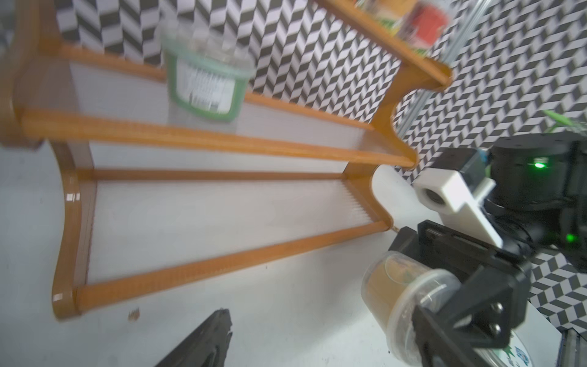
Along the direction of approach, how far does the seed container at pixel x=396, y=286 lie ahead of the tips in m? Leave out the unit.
0.053
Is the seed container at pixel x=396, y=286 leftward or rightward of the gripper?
right
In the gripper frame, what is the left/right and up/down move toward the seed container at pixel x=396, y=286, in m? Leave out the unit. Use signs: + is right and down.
(0.071, 0.048)
